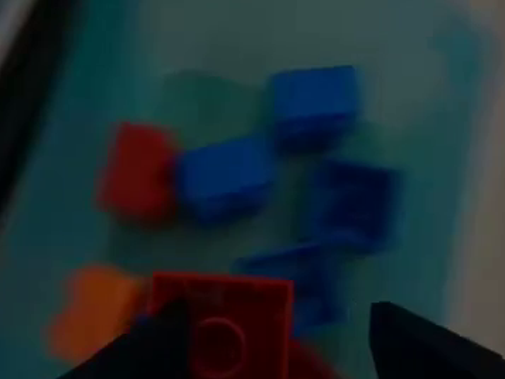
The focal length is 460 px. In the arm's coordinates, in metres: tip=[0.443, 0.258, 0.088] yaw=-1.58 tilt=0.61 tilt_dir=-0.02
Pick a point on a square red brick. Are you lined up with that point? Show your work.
Square red brick: pixel (219, 344)
Going straight down, the gripper lands at: (288, 324)
Error right in the image ≈ -0.016 m
Error up in the image ≈ -0.005 m
Image right, in the arm's axes = (cos(yaw), sin(yaw)) = (cos(-1.58), sin(-1.58)) = (-0.009, -1.000)
Image up, in the arm's axes = (-sin(yaw), cos(yaw)) = (1.000, -0.009)
Move = error right × image right + error up × image up = -0.016 × (-0.009, -1.000) + (-0.005) × (1.000, -0.009) = (-0.005, 0.016) m
Target = tip + move = (0.443, 0.258) + (-0.005, 0.016) = (0.438, 0.274) m
Length of the move = √((-0.005)² + 0.016²) = 0.017 m
Lined up (within 0.02 m)? 0.017 < 0.02, so yes
